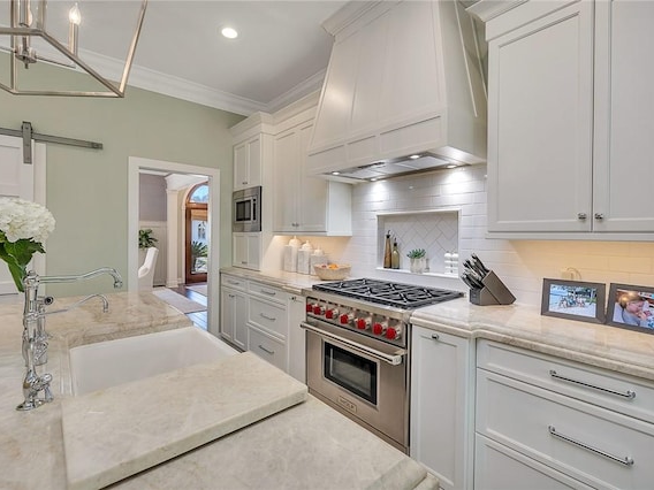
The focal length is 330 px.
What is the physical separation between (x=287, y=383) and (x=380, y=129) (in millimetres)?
1691

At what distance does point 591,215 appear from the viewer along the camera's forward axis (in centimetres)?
149

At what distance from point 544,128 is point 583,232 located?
1.73 feet

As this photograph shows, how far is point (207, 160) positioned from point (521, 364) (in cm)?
355

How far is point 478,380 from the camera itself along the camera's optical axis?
63.0 inches

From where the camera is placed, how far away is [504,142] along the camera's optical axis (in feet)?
5.72

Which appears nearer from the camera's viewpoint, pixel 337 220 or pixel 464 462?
pixel 464 462

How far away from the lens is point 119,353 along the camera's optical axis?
1.57 m

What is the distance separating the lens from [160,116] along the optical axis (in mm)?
3463

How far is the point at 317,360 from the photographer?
2408 mm

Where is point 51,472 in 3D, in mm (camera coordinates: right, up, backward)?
(-511, -422, -616)

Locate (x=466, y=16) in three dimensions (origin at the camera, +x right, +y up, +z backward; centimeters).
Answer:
(87, 142, -208)

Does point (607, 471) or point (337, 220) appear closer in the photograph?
point (607, 471)

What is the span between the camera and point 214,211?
12.8 feet

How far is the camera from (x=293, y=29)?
8.53ft

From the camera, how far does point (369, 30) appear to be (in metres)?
2.29

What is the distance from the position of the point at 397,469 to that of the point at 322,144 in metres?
2.24

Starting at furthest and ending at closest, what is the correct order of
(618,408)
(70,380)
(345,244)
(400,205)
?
(345,244) > (400,205) > (618,408) > (70,380)

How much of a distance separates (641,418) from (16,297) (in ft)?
13.2

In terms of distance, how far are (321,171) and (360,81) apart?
0.68 m

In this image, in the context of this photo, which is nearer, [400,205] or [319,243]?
[400,205]

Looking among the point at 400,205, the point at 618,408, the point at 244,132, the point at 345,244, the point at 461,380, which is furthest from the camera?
the point at 244,132

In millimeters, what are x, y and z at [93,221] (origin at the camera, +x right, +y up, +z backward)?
(-2189, 221, -3123)
